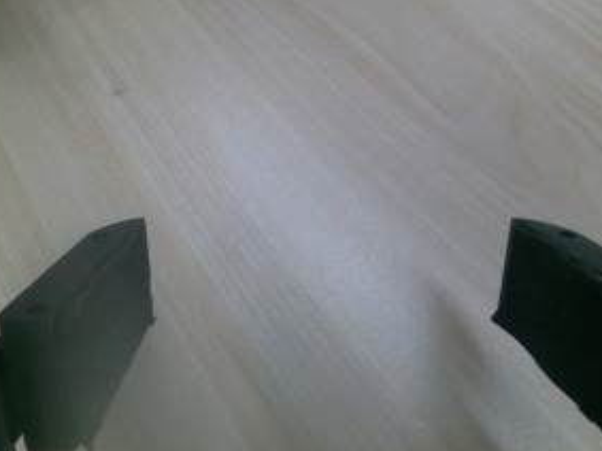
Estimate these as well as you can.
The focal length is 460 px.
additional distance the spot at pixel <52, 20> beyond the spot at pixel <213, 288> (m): 0.043
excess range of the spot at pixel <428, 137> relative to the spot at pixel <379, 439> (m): 0.034
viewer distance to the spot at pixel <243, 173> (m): 0.143
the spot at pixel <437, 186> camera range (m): 0.140
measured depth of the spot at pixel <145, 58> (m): 0.162
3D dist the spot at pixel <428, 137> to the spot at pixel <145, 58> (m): 0.103
